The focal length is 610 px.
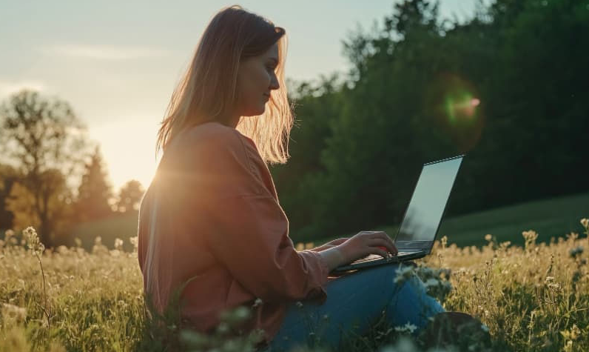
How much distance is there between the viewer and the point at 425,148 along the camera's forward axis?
1645 inches

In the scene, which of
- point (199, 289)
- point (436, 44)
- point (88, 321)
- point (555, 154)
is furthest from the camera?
point (436, 44)

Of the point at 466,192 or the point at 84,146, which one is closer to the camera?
the point at 466,192

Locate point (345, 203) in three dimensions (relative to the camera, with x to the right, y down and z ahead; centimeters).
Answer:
(382, 204, 4570)

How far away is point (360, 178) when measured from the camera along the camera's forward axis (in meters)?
45.2

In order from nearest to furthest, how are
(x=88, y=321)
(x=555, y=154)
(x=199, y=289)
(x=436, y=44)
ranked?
(x=199, y=289), (x=88, y=321), (x=555, y=154), (x=436, y=44)

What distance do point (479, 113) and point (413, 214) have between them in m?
36.8

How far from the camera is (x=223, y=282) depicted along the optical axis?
314cm

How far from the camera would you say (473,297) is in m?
4.01

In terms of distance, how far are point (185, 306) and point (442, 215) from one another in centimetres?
164

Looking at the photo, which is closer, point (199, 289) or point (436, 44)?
point (199, 289)

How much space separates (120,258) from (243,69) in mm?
5027

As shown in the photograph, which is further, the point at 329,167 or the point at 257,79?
the point at 329,167

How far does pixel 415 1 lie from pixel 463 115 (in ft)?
120

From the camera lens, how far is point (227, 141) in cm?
304

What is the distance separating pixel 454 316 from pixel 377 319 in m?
0.65

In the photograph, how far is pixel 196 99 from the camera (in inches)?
135

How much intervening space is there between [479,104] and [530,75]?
141 inches

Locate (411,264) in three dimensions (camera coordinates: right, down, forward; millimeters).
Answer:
(577, 437, 3028)

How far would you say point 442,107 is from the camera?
1670 inches

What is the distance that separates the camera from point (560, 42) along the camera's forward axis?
3710 cm

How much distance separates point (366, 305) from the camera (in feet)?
11.3

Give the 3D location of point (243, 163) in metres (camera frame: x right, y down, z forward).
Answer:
(-0.25, -0.06, 3.04)
